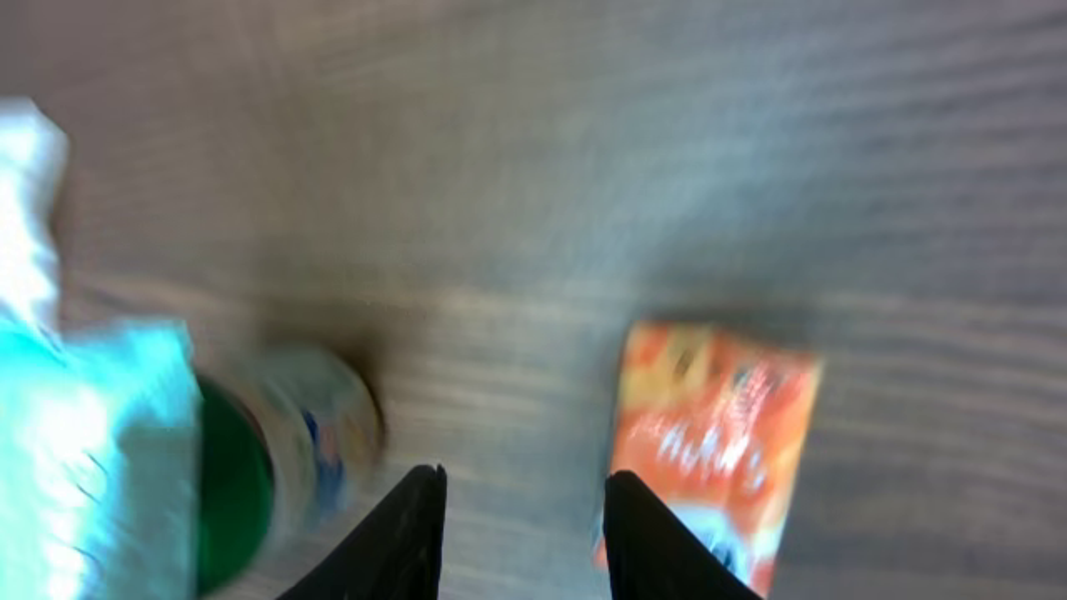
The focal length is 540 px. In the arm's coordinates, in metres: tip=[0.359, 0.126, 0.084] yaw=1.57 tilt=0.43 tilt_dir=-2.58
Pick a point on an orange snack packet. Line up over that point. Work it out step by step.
Orange snack packet: at (717, 390)
Going straight down, the gripper lands at: (594, 383)
Error right in the image ≈ 0.038 m
Error up in the image ≈ 0.006 m
Image right, in the arm's axes = (cos(yaw), sin(yaw)) = (cos(1.57), sin(1.57)) = (0.001, 1.000)
Image up, in the arm's axes = (-sin(yaw), cos(yaw)) = (-1.000, 0.001)
Move = error right × image right + error up × image up = 0.038 × (0.001, 1.000) + 0.006 × (-1.000, 0.001) = (-0.006, 0.038) m
Goal = tip + move = (0.359, 0.126) + (-0.006, 0.038) = (0.353, 0.164) m
Length of the move = √((-0.006)² + 0.038²) = 0.038 m
Lined up before the move (within 0.02 m)? 0.038 ≥ 0.02, so no
